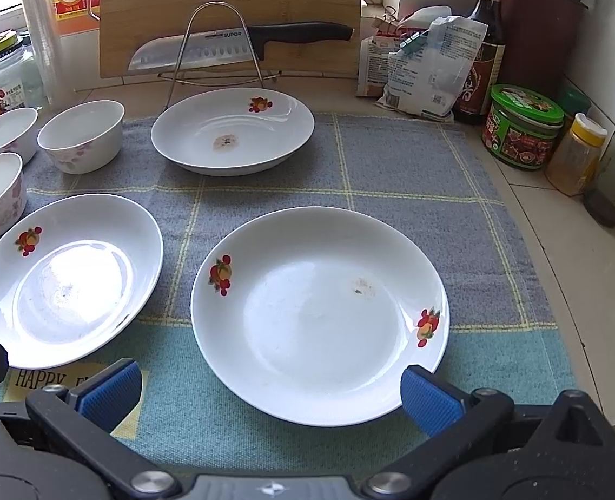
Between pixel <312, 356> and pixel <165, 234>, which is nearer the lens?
pixel <312, 356>

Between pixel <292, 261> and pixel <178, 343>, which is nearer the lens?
pixel <178, 343>

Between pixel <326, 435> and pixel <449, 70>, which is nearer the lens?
pixel <326, 435>

